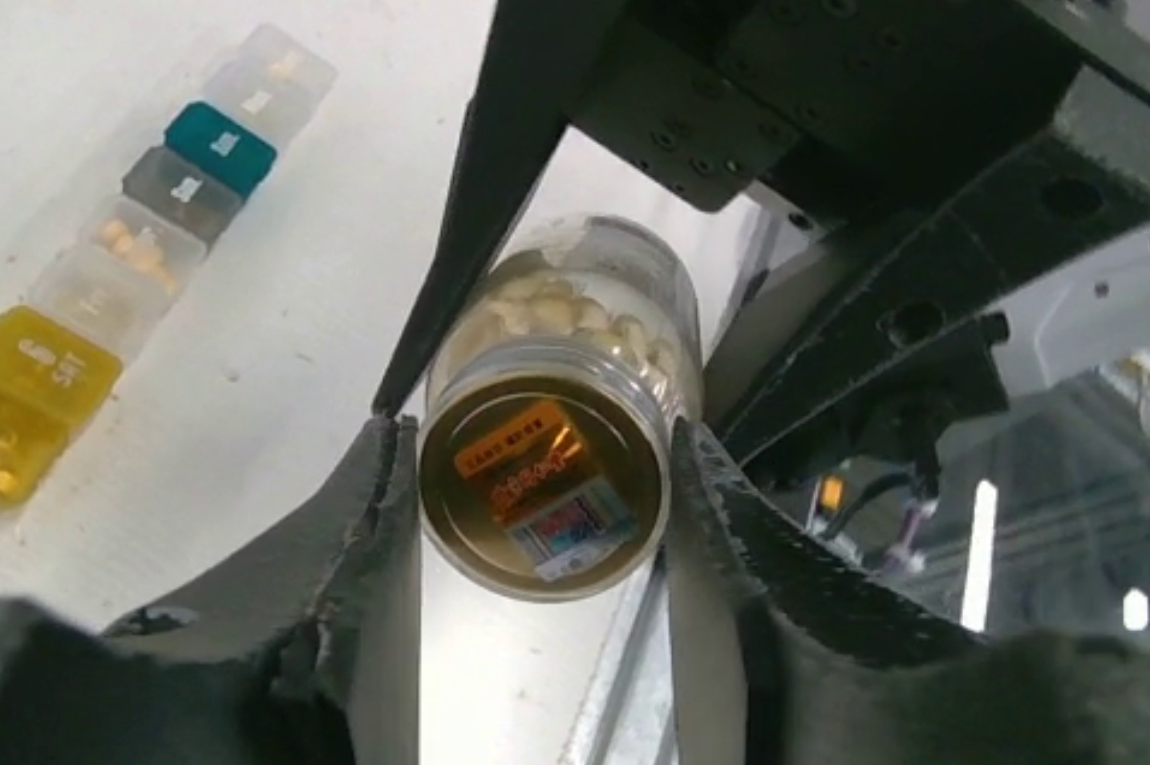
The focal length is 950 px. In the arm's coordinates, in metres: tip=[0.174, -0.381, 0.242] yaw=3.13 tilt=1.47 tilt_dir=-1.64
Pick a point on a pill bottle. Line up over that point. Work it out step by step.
Pill bottle: at (564, 376)
Spot straight below the gripper: (557, 440)
Error right in the image ~ -0.007 m
Error up in the image ~ 0.002 m
Image right, in the arm's axes = (cos(yaw), sin(yaw)) = (cos(3.13), sin(3.13)) = (-1.000, 0.012)
Image up, in the arm's axes = (-sin(yaw), cos(yaw)) = (-0.012, -1.000)
Move = error right * image right + error up * image up = -0.007 * (-1.000, 0.012) + 0.002 * (-0.012, -1.000) = (0.007, -0.002) m
New position = tip + move = (0.174, -0.381) + (0.007, -0.002) = (0.181, -0.383) m
Length of the move = sqrt(0.007**2 + (-0.002)**2) = 0.007 m
Lined up before moving (within 0.02 m)? 0.007 < 0.02, so yes
